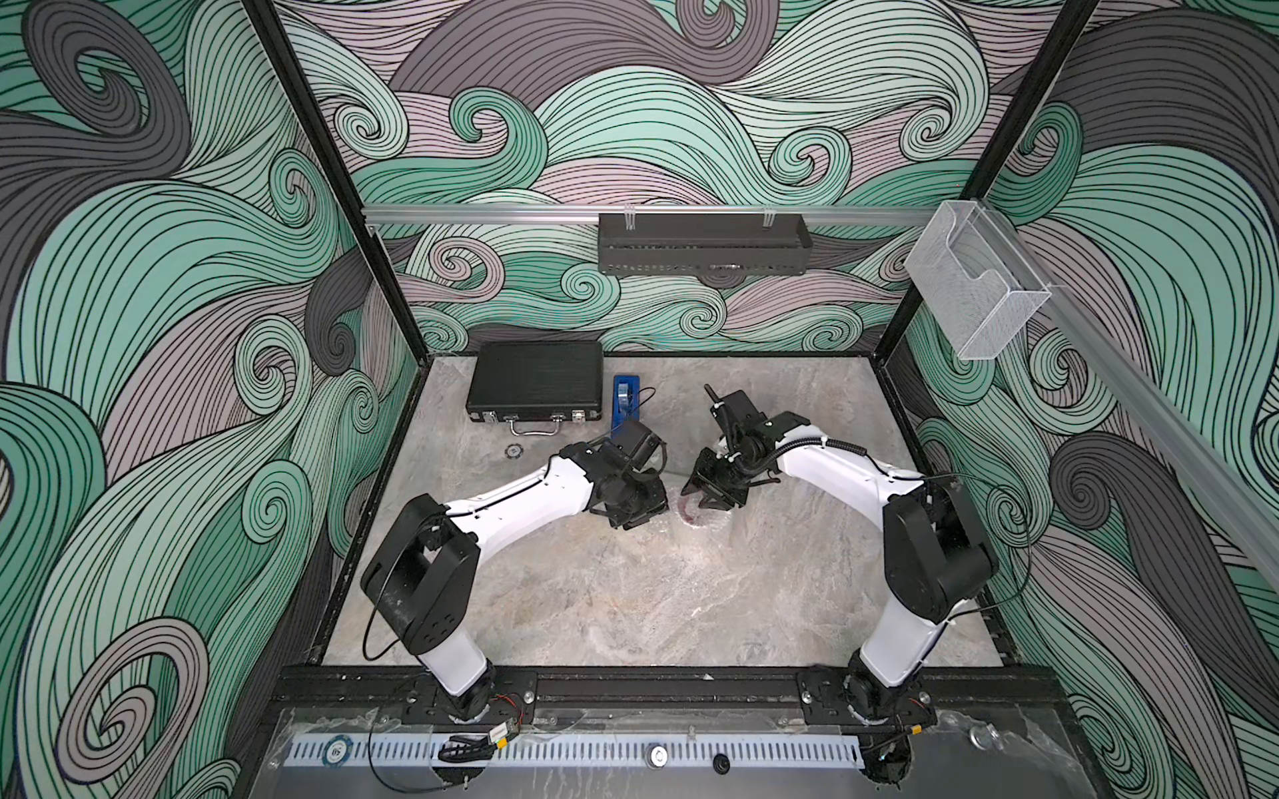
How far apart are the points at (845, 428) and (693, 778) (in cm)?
73.2
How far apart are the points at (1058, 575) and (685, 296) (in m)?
0.840
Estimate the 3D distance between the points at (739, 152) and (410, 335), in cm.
86.6
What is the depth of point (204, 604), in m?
0.644
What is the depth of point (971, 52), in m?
0.773
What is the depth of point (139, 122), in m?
0.557
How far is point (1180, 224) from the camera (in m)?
0.597
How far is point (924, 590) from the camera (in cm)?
47.7
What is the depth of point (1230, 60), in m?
0.551
